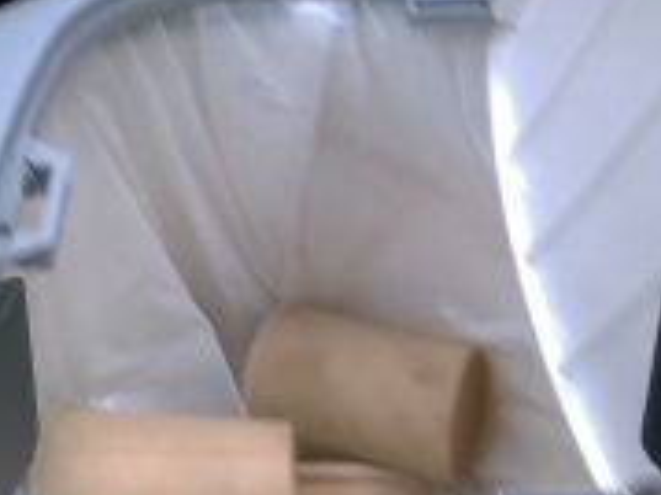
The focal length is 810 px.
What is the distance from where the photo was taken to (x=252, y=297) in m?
0.328

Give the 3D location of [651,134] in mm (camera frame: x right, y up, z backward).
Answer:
(64, 22, -167)

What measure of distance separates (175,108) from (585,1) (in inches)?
4.94

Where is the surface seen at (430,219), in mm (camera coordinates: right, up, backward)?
(37, 10, -305)

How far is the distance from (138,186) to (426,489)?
0.158 meters

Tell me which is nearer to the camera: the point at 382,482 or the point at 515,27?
the point at 515,27

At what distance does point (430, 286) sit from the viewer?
0.325 metres

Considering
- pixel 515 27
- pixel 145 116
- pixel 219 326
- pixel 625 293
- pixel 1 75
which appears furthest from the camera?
pixel 219 326

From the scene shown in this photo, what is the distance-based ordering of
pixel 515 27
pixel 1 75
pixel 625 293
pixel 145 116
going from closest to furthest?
pixel 625 293 < pixel 1 75 < pixel 515 27 < pixel 145 116

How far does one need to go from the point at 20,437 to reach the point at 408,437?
0.224 meters

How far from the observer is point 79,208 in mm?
246

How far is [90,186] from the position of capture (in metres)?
0.248

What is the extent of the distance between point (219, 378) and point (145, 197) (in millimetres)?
84

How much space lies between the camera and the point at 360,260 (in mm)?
327

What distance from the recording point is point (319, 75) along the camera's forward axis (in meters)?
0.254

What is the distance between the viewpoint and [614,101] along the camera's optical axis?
0.593 ft

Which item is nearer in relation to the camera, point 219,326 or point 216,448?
point 216,448

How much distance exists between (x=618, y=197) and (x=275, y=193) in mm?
143

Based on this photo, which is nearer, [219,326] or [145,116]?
[145,116]

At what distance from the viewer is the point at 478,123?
0.260 meters

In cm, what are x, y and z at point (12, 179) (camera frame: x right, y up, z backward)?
(-7.2, 1.5, -17.6)

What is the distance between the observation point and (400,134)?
0.271 meters

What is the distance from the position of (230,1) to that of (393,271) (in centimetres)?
13.3
